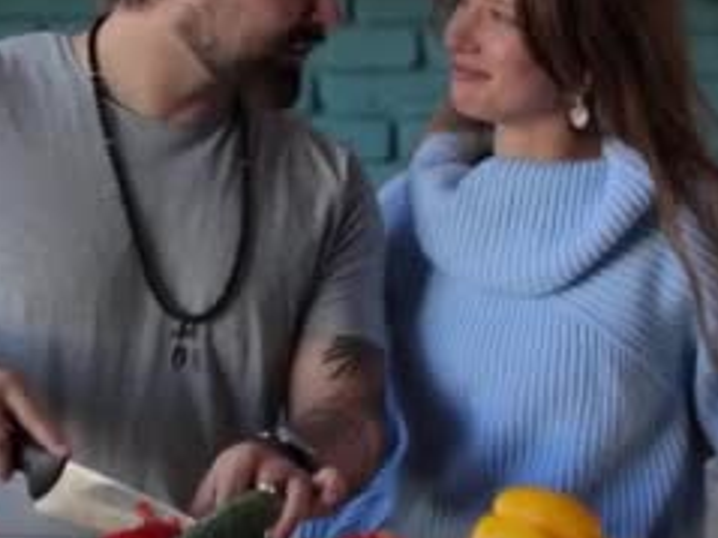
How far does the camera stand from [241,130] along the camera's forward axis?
2.35 metres

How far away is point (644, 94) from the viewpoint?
2470mm

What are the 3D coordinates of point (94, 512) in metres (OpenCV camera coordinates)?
(-0.23, 0.21, 1.91)

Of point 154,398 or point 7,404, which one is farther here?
point 154,398

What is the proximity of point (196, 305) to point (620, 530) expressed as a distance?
0.53 m

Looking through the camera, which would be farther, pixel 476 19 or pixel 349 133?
pixel 349 133

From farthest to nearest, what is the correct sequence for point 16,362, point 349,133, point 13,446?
point 349,133 → point 16,362 → point 13,446

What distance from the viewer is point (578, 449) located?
2.37 meters

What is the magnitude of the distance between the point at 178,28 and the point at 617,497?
2.27ft

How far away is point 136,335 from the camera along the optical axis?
223 centimetres

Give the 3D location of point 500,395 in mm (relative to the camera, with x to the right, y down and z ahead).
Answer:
(152, 136, 2385)

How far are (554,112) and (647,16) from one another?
0.15m

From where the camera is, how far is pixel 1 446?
71.6 inches

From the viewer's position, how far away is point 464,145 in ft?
8.80

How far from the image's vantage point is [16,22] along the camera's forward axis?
3611 mm

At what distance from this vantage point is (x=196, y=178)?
7.51 feet

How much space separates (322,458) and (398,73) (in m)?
1.62

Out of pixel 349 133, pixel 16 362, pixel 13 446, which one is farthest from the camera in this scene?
pixel 349 133

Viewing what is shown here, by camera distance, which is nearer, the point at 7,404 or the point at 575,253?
the point at 7,404

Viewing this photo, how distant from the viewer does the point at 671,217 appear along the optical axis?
94.2 inches

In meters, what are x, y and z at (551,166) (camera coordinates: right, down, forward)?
(0.22, -0.12, 2.50)

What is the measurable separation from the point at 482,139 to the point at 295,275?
478 millimetres

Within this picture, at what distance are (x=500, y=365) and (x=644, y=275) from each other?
0.19 m
